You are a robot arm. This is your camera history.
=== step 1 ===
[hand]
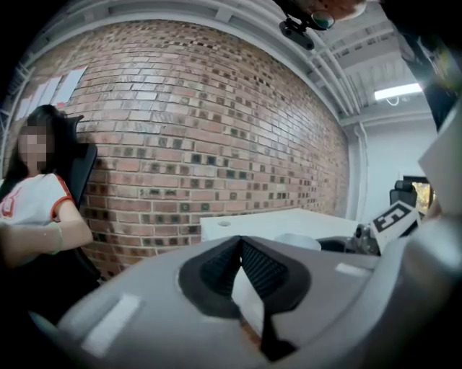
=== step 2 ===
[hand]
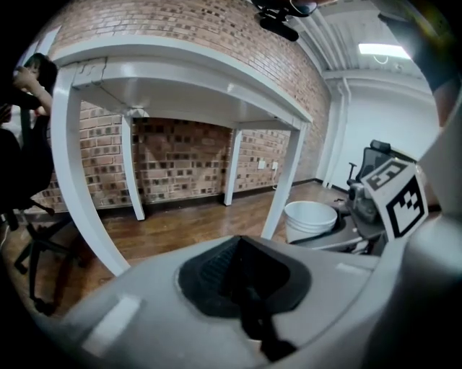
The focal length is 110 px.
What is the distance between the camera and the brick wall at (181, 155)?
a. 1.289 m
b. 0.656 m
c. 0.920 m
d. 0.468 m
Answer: b.
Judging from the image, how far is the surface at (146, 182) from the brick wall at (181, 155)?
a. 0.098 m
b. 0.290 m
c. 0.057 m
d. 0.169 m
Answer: b.
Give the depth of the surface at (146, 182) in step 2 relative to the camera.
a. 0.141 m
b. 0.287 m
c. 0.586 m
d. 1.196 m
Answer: c.
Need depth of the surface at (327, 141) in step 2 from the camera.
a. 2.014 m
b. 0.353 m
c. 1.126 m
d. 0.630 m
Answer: a.
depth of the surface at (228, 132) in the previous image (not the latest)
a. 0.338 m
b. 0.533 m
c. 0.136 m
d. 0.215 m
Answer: b.
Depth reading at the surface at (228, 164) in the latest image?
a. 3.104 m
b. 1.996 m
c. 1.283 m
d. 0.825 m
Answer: d.
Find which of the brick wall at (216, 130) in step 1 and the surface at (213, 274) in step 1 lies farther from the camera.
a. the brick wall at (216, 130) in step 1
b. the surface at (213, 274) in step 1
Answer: a.
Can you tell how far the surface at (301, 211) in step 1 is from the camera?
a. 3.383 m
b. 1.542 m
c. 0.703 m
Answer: c.
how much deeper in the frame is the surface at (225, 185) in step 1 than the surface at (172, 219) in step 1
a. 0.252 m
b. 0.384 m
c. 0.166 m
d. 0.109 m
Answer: d.
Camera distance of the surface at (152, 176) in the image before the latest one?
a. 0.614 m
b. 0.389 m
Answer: b.
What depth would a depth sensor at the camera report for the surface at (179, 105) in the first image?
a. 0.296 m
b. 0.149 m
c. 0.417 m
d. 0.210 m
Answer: c.
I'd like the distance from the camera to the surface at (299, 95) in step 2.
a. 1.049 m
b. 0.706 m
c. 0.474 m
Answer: a.
